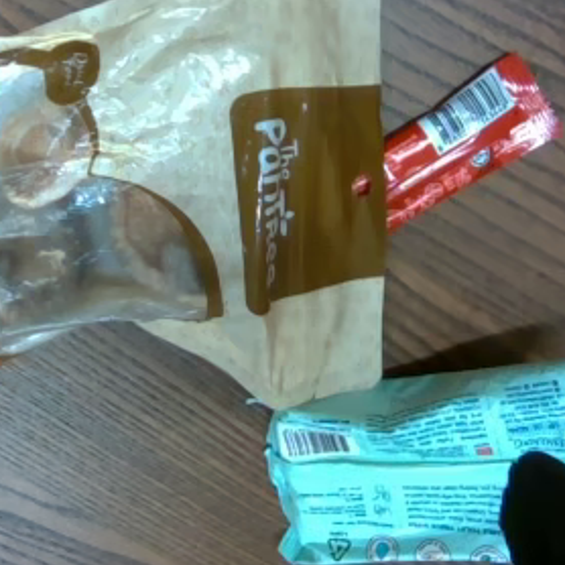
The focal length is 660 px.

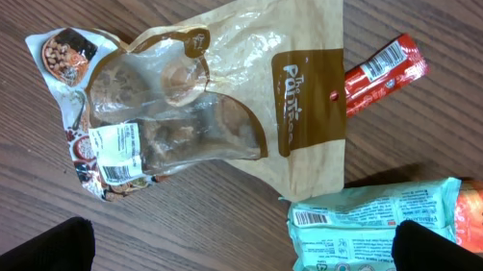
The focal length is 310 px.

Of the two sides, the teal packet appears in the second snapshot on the right.
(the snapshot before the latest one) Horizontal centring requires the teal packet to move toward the left.
